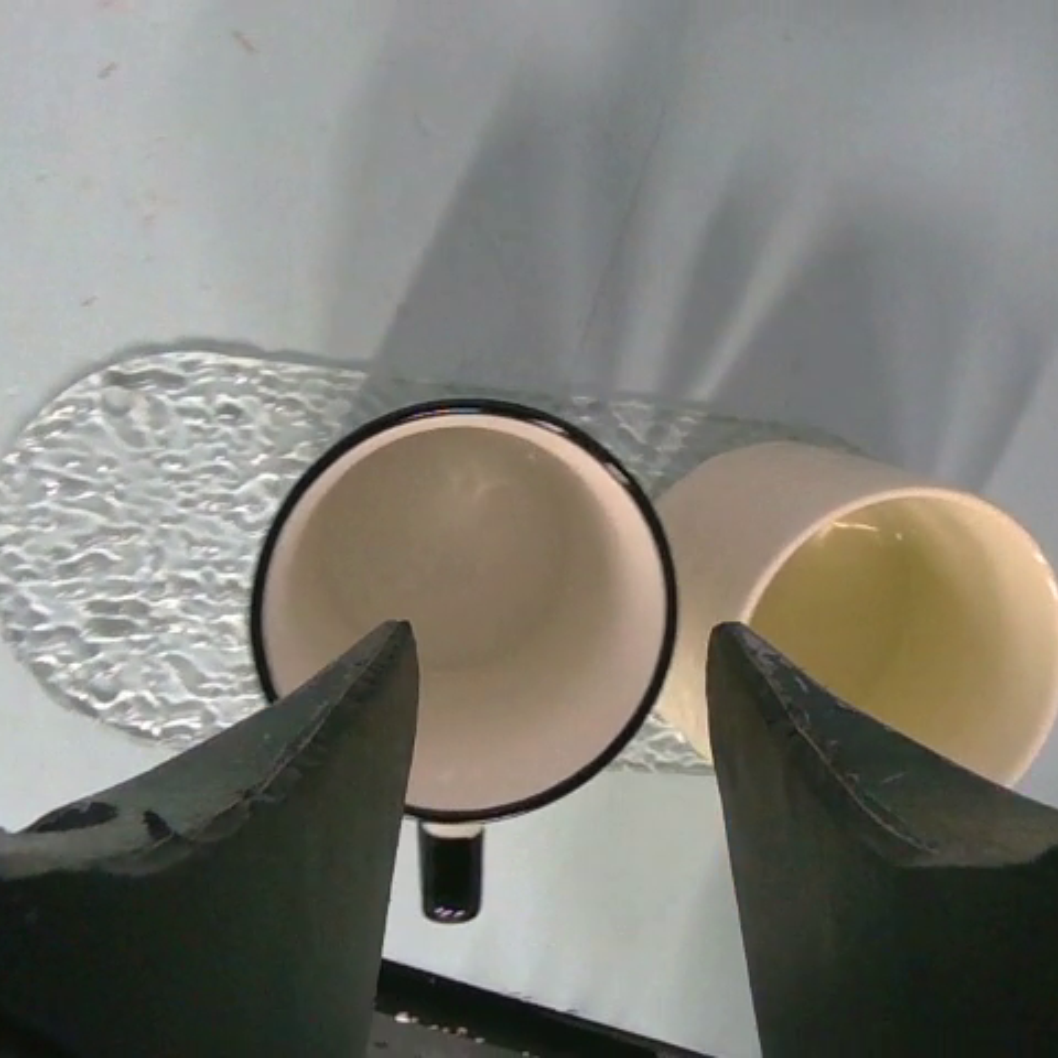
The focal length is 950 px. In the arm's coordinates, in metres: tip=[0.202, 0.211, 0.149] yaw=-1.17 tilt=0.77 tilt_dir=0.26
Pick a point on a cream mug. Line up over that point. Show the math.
Cream mug: pixel (876, 571)
Going straight down, the gripper lands at: (503, 535)
Offset right in the picture: about 0.121 m
Offset up in the picture: about -0.014 m
Picture right, in the arm's axes = (cos(yaw), sin(yaw)) = (cos(-1.17), sin(-1.17)) = (0.390, -0.921)
Picture up, in the arm's axes = (-sin(yaw), cos(yaw)) = (0.921, 0.390)
Move = offset right * picture right + offset up * picture up = 0.121 * (0.390, -0.921) + (-0.014) * (0.921, 0.390) = (0.034, -0.117) m
Goal = tip + move = (0.202, 0.211) + (0.034, -0.117) = (0.236, 0.094) m
Distance to move = sqrt(0.034^2 + (-0.117)^2) = 0.122 m
Lined up before the move (within 0.02 m)? 0.122 >= 0.02, so no
